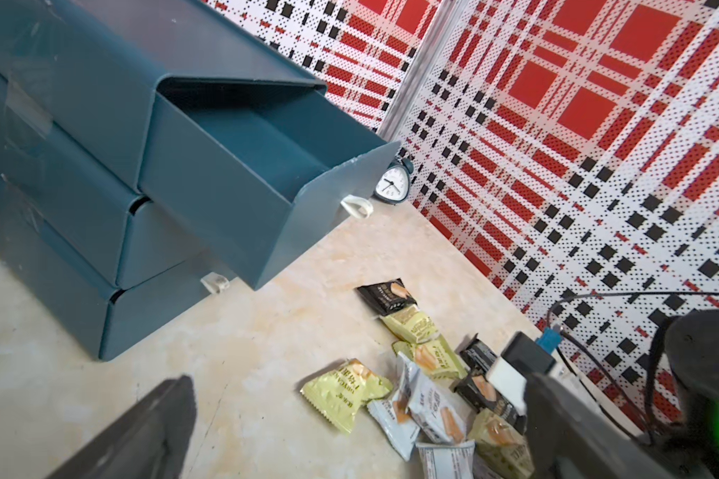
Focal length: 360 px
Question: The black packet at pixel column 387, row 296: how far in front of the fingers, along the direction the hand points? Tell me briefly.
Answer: 31 centimetres ahead.

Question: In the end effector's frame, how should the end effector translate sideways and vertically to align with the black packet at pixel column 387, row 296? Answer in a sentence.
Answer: The in-plane displacement from the gripper axis to the black packet at pixel column 387, row 296 amounts to 4 centimetres to the right and 25 centimetres down.

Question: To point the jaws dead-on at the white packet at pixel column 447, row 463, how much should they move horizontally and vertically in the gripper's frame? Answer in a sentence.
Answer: That's 8 centimetres to the right and 26 centimetres down.

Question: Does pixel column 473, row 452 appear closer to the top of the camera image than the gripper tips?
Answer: No.

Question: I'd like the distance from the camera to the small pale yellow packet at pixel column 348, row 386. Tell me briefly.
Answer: Roughly 33 centimetres.

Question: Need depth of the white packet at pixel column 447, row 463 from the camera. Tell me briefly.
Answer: About 32 centimetres.

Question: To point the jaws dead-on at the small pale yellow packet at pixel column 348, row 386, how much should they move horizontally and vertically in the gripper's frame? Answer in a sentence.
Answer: To center the small pale yellow packet at pixel column 348, row 386 on the tool axis, the gripper moves 1 centimetre to the left and 21 centimetres down.

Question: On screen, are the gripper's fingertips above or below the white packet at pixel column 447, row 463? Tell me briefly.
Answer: The gripper's fingertips appear above the white packet at pixel column 447, row 463 in the image.

